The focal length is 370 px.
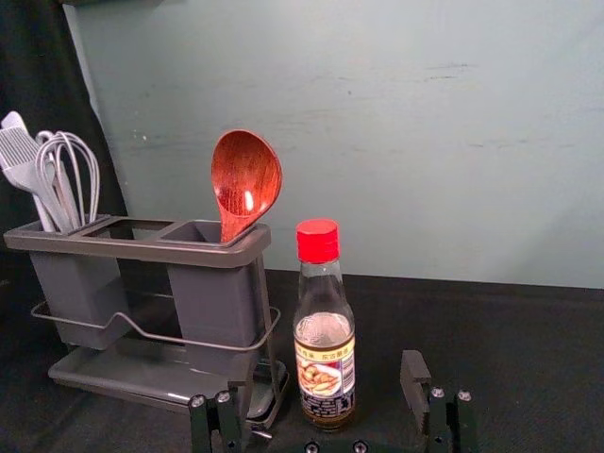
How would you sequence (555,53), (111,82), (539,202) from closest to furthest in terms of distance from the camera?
(555,53)
(539,202)
(111,82)

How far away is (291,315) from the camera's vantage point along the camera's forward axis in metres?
0.47

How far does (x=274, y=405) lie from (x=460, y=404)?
0.23 metres

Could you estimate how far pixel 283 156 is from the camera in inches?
32.53

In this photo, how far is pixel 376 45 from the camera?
699mm

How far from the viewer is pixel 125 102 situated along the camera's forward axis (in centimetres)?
87.4

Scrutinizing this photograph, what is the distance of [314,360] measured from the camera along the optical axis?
27.6 cm

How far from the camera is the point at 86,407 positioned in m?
0.34

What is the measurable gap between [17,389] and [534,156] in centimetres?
85.2

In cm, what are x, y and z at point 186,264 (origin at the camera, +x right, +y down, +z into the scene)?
(-8.6, 2.8, 27.9)

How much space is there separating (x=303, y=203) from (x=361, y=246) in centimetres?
16.8

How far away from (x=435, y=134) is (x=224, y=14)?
0.49 meters

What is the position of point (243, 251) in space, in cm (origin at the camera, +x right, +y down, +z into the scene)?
(-4.1, 1.7, 25.9)

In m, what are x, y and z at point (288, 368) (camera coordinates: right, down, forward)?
(-0.013, 0.144, 0.377)

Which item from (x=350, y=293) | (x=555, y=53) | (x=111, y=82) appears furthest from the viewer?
(x=111, y=82)

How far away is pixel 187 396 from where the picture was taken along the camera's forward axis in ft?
1.07

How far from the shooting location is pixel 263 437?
0.30 meters

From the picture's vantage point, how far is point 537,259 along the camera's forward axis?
769 millimetres

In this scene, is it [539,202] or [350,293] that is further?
[539,202]

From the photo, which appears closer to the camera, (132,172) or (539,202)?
(539,202)

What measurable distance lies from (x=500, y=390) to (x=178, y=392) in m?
0.29

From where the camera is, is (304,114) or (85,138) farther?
(85,138)

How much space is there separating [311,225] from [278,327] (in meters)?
0.23
